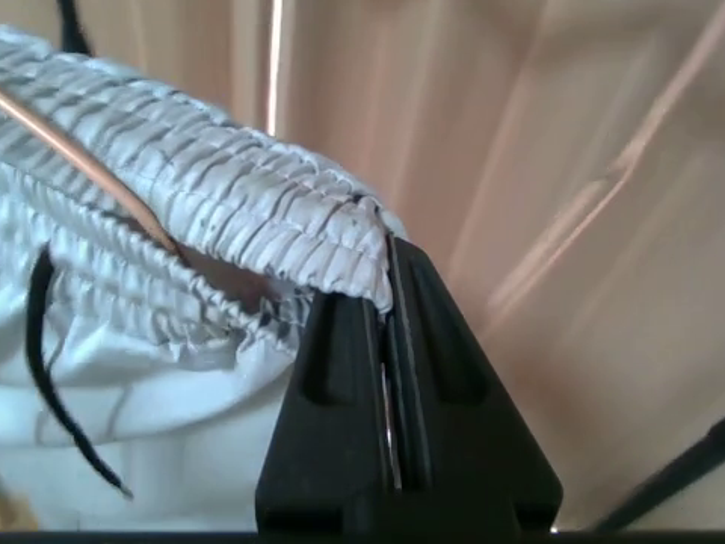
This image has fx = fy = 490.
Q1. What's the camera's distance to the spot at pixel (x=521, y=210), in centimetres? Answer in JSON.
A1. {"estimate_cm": 60.5}

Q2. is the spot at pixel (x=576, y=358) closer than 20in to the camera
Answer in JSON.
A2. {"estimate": false}

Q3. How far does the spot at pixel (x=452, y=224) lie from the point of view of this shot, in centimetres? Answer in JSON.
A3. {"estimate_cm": 64.2}

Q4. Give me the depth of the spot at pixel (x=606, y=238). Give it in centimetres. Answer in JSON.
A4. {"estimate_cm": 58.8}

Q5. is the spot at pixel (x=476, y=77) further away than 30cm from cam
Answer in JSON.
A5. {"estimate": true}

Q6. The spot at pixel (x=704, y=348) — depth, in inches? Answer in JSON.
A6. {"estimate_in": 25.7}

